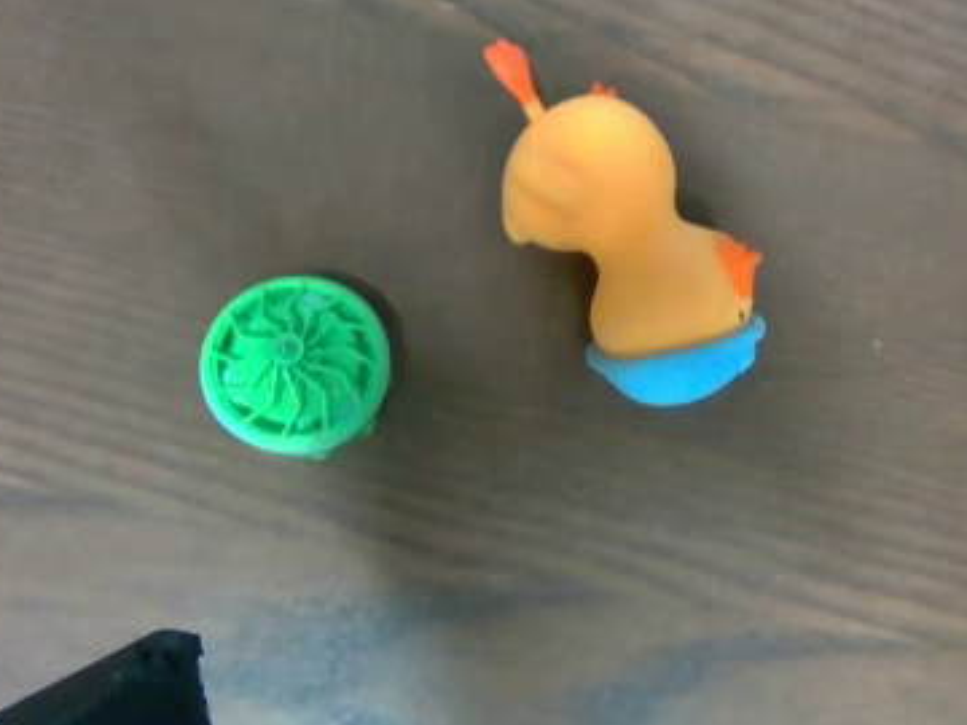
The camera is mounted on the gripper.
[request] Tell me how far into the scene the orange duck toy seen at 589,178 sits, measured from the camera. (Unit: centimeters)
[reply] 25.0 cm
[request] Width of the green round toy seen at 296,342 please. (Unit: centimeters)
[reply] 5.1 cm
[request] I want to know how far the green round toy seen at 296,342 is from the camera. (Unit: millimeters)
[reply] 244 mm
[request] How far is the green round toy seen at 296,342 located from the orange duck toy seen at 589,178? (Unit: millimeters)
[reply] 95 mm
